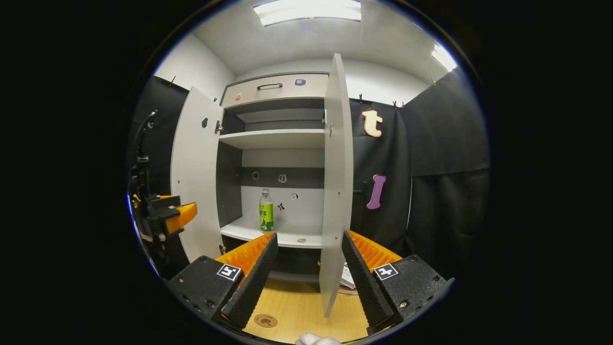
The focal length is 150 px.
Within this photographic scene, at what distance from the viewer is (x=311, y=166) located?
73.2 centimetres

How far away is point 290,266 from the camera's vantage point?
58.0cm

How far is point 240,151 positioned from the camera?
0.70 metres

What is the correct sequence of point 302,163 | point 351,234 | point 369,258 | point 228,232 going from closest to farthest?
point 369,258, point 351,234, point 228,232, point 302,163

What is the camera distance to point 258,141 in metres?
0.58

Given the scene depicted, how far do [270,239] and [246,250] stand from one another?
0.03 meters

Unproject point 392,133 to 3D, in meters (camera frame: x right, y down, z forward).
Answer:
(0.692, -0.461, 0.935)

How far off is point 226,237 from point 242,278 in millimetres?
657

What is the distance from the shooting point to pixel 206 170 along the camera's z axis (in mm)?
460

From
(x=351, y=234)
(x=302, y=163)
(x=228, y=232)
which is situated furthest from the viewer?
(x=302, y=163)

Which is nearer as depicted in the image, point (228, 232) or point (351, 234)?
point (351, 234)

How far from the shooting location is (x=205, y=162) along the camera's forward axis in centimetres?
45.1

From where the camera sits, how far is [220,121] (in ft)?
1.61

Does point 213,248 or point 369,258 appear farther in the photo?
point 213,248

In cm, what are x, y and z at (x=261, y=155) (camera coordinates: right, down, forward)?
(-24.5, -17.6, 73.9)

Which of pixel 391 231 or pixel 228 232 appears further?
pixel 391 231

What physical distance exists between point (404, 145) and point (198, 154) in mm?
1337

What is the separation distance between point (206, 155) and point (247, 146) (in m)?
0.26

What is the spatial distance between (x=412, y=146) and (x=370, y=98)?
1.907 ft

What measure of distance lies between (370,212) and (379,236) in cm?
27.9

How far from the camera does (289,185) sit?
0.75m

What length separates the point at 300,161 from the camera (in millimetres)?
732

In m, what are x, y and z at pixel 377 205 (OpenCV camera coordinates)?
(0.536, 0.187, 0.994)
